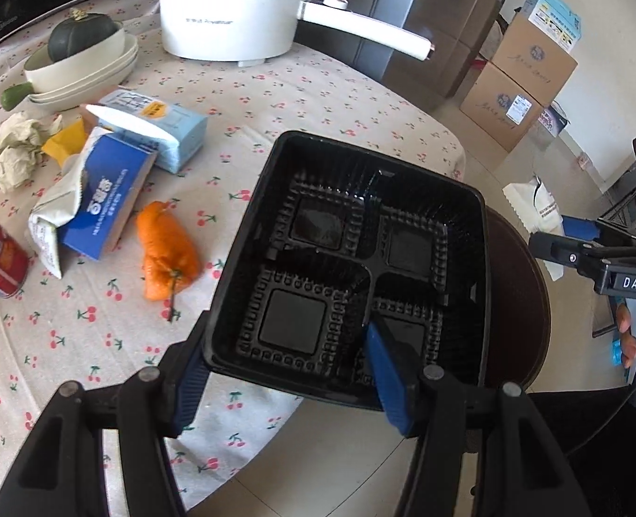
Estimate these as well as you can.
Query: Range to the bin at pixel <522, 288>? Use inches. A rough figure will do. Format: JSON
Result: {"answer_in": 14}
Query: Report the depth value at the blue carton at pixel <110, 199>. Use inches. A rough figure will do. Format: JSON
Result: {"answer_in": 6}
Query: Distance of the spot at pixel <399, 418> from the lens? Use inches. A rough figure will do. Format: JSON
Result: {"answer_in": 3}
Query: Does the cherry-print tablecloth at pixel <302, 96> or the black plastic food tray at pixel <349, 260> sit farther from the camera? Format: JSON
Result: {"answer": "cherry-print tablecloth"}
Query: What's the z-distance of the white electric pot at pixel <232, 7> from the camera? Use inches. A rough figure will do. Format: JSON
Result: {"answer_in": 10}
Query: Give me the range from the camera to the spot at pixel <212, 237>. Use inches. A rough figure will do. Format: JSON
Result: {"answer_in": 8}
